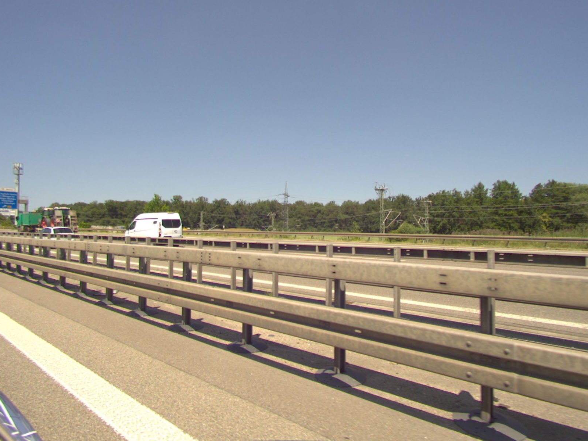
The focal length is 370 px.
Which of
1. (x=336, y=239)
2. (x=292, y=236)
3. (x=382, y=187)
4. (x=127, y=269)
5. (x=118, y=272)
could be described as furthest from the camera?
(x=382, y=187)

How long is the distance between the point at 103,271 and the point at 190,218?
10.4 m

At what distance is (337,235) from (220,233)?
52.6ft

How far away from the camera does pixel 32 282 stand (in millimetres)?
9881

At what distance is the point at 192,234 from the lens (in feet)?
73.5

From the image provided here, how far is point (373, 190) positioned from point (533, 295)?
187 feet

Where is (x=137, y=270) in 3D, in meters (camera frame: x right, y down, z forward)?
(-5.65, 1.74, 13.20)

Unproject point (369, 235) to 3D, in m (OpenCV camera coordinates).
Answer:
(6.15, 1.15, 29.65)

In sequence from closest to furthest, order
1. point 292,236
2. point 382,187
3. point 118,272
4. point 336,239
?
point 118,272 → point 336,239 → point 292,236 → point 382,187

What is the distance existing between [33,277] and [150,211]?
53507mm

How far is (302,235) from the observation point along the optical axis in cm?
3426

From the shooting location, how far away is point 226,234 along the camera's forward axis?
41.4 m

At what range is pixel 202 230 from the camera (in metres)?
23.1

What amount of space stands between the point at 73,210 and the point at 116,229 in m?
13.7

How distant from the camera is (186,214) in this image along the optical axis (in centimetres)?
2242

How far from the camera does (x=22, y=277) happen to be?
10744 millimetres

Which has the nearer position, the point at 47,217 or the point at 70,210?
the point at 70,210

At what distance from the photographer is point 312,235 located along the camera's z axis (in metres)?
33.5

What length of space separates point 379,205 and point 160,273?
4889 cm

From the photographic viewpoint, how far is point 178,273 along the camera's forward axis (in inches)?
474

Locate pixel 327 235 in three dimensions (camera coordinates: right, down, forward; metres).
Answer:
(2.97, 1.24, 32.41)

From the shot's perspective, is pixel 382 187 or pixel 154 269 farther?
pixel 382 187

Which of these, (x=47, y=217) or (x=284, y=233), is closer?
(x=284, y=233)
